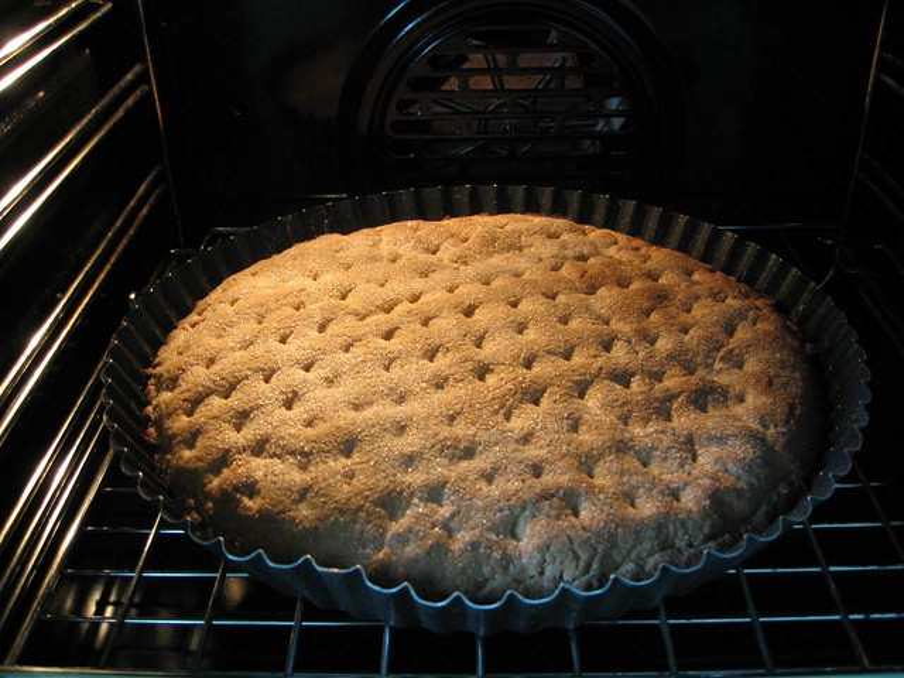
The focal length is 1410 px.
**Give me the depth of the golden brown crust.**
About 22.3 inches.

**The fan grille or the surface at <537, 492>, which one's closer?**
The surface at <537, 492>.

**camera to the surface at <531, 250> distance pls**
About 26.1 inches.

**what is distance of the surface at <643, 331> to the camera**
About 23.9 inches.

**distance camera the surface at <520, 314>**
About 24.2 inches.

